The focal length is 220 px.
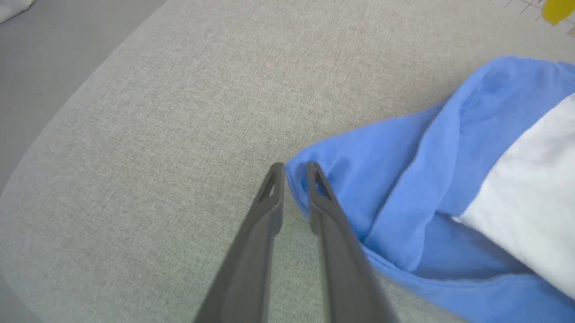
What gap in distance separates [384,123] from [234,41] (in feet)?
0.53

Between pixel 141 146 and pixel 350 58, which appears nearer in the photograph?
pixel 141 146

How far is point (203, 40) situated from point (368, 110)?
0.17 meters

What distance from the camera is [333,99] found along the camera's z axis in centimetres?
18.5

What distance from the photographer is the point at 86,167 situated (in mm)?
166

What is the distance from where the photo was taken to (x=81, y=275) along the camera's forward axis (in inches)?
5.37

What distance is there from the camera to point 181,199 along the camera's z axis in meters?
0.16

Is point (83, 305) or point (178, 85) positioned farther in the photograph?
point (178, 85)

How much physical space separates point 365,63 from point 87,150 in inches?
9.75

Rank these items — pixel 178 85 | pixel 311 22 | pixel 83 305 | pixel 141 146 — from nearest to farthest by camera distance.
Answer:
pixel 83 305, pixel 141 146, pixel 178 85, pixel 311 22

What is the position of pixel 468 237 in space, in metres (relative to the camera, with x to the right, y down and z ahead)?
(0.113, 0.052, 0.130)

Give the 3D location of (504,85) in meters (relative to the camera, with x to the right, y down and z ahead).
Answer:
(0.178, -0.056, 0.169)

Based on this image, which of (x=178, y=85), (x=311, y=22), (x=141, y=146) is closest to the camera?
(x=141, y=146)

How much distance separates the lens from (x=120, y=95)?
0.19m

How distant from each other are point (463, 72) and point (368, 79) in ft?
0.30

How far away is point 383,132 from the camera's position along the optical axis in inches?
5.93

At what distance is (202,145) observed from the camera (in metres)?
0.17

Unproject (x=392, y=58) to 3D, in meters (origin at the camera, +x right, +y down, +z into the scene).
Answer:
(0.100, -0.088, 0.201)

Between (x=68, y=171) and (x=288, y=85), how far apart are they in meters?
0.19

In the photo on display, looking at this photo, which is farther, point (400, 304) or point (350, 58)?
point (350, 58)

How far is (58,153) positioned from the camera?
0.565 ft

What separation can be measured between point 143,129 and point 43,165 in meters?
0.09

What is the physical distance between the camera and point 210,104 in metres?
0.19
